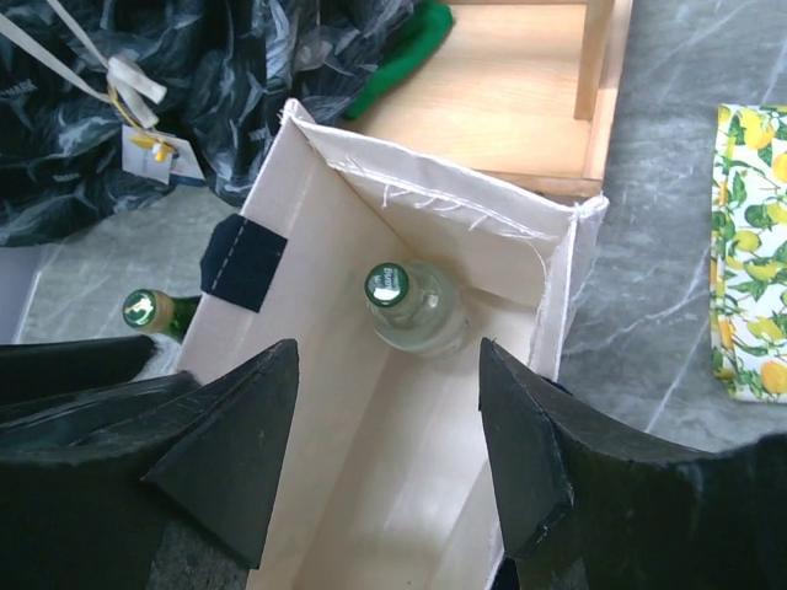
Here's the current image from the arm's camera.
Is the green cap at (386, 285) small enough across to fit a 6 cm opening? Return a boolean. True
